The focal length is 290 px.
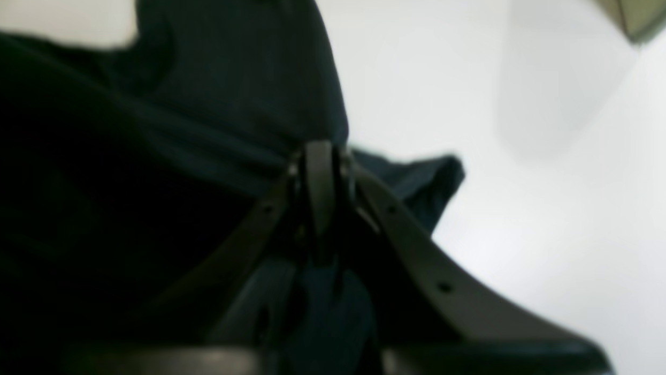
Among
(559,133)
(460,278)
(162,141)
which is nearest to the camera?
(460,278)

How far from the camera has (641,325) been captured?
219 mm

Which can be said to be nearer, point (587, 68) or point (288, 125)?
point (288, 125)

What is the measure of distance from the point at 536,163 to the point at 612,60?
187mm

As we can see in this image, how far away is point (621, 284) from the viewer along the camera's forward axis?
22.7 centimetres

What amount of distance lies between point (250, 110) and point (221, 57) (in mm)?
51

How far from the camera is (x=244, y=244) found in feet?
0.23

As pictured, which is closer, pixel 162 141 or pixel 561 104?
pixel 162 141

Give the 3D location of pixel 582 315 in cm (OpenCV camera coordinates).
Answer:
(18.1, 9.3, 21.1)

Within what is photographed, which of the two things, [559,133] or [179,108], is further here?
[559,133]

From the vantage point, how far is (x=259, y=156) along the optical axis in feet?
0.63

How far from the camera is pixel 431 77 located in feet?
0.85

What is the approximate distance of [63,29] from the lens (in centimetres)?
20.4

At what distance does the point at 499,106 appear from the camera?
26.4 centimetres

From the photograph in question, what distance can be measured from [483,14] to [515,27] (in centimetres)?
3.7

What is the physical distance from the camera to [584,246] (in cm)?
23.2

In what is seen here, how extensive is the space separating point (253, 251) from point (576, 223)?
275 mm

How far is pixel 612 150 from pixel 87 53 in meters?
0.44

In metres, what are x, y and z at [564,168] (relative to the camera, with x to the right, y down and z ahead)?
(0.201, -0.016, 0.254)

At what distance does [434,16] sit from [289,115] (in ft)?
0.63

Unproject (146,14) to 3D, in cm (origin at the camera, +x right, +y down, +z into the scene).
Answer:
(-14.0, -12.9, 21.7)

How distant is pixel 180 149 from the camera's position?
7.15 inches

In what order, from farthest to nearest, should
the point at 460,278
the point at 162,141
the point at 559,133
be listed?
1. the point at 559,133
2. the point at 162,141
3. the point at 460,278
